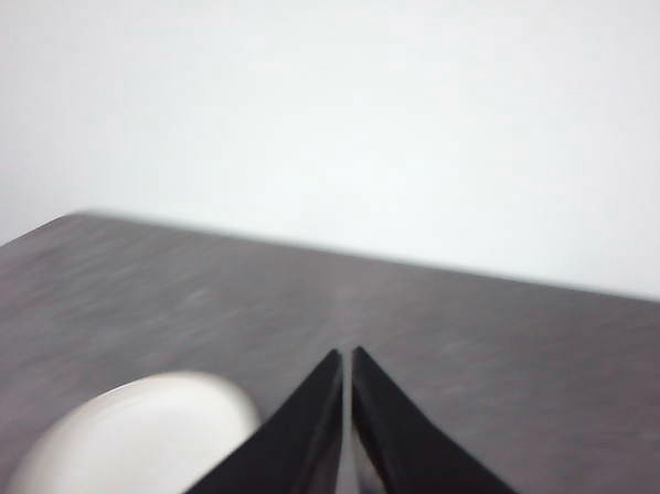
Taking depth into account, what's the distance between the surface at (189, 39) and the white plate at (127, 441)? about 57.1 cm
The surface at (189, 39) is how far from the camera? about 76.4 cm
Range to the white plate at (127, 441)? about 52.1 cm
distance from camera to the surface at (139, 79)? about 82.6 cm
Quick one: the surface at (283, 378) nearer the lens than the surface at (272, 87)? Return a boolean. true
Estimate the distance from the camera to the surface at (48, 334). about 68.5 cm
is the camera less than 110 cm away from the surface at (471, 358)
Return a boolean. true
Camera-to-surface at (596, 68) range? about 60.3 cm
